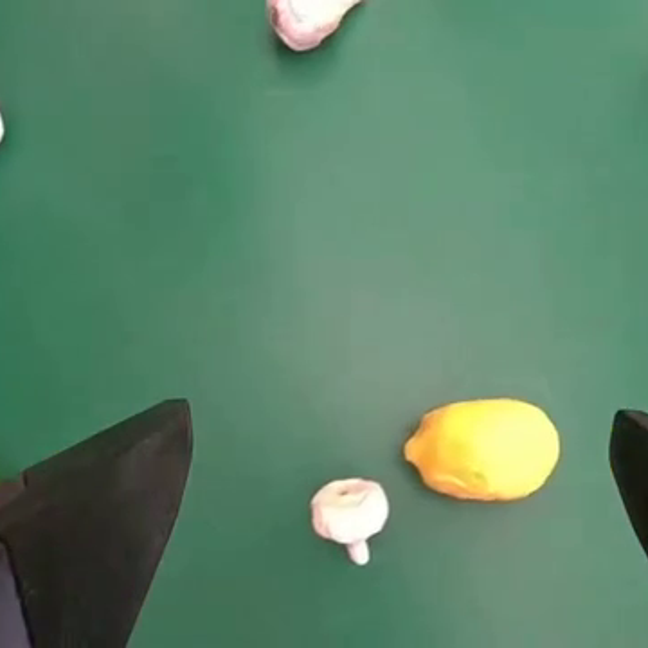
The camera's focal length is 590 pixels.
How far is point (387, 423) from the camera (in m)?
0.302
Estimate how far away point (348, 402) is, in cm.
30.4
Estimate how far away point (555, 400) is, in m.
0.306
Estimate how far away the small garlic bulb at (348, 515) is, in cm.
27.2
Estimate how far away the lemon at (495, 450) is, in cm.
26.8
